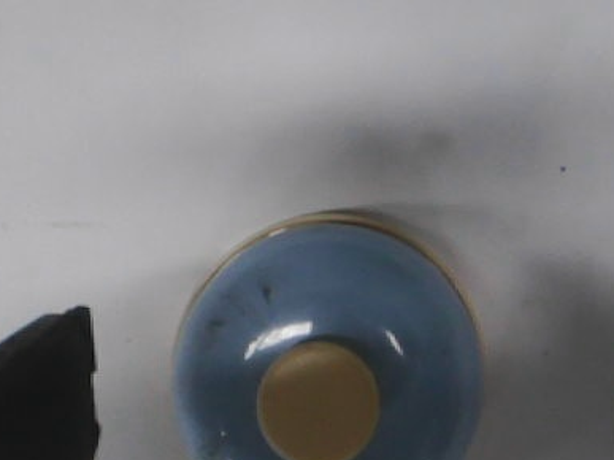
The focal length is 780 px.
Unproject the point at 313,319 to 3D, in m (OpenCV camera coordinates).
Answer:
(0.001, 0.015, 0.136)

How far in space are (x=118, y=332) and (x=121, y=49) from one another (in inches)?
2.49

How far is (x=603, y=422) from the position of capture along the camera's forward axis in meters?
0.169

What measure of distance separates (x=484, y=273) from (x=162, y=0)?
0.314ft

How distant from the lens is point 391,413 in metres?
0.136

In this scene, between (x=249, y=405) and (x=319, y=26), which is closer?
(x=249, y=405)

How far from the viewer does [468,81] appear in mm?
173

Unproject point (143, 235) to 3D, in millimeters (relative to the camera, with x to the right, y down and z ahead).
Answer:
(-36, 1, 176)

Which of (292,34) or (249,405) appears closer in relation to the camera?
(249,405)

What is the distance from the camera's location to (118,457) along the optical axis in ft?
0.575

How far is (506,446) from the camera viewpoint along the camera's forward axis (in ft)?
0.560

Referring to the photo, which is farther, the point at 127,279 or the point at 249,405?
the point at 127,279

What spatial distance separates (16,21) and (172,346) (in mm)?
81

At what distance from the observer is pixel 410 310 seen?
5.49 inches

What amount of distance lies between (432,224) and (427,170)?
0.040 ft

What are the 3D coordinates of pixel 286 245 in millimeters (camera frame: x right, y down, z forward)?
(-4, 3, 145)

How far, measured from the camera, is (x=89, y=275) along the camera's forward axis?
0.580ft

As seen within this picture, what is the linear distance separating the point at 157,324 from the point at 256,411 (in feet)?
0.159

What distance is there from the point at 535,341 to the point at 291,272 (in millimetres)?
63

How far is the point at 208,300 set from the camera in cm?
14.4

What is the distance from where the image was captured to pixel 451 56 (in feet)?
0.569
